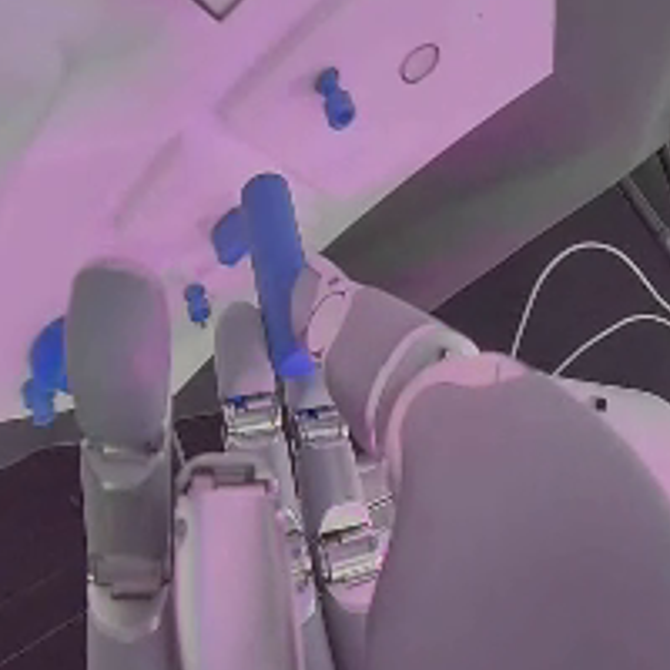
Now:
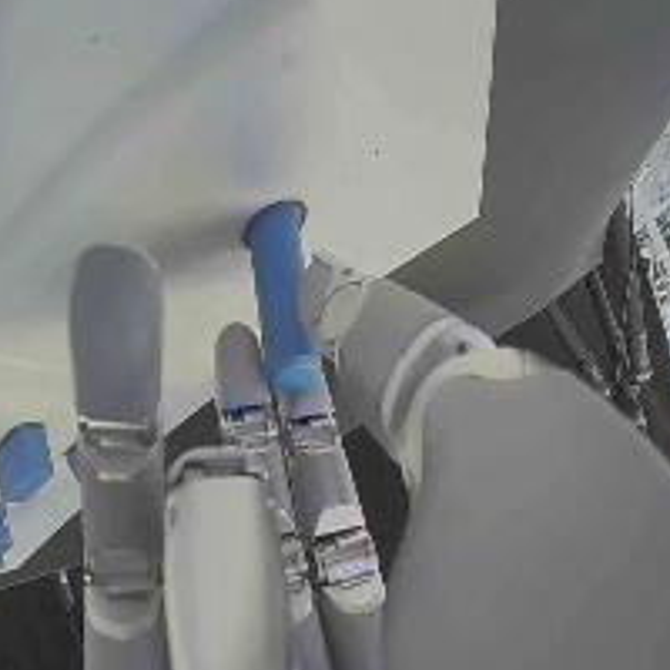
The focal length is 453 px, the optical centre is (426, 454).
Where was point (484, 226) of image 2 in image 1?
[559, 82]
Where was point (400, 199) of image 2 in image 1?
[495, 52]
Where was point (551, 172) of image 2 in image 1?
[608, 36]
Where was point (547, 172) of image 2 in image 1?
[606, 36]
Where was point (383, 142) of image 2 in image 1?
[485, 8]
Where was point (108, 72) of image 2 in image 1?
out of view
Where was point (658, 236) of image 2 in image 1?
out of view
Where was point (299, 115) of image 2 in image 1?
out of view
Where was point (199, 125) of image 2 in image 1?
out of view
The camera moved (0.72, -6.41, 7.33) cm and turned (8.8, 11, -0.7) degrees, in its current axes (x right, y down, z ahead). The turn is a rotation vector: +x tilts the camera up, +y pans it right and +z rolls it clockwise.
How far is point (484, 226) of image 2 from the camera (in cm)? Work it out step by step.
Same point in image 1: (559, 82)
Lens distortion: too large to triangulate
Estimated depth ≈ 24.8 cm
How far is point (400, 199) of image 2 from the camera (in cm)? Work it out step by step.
Same point in image 1: (495, 52)
Lens distortion: too large to triangulate
Estimated depth ≈ 17.1 cm
